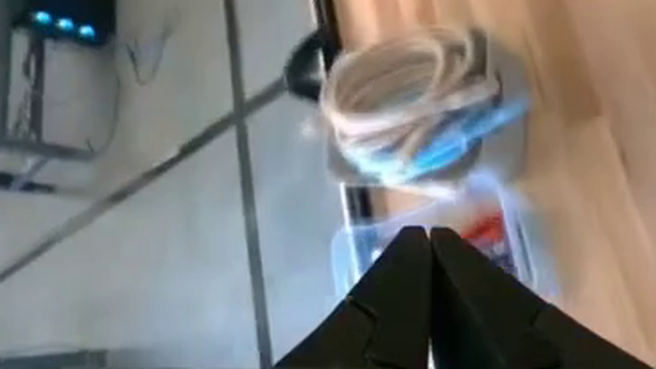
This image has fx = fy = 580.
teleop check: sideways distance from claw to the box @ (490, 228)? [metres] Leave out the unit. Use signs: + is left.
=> -0.093
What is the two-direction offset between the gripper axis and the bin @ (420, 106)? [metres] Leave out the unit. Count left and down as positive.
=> [-0.022, 0.061]
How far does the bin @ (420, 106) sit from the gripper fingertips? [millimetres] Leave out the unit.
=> 366
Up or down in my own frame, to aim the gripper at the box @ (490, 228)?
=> down
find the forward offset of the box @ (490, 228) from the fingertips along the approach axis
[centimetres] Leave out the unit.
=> 39.3
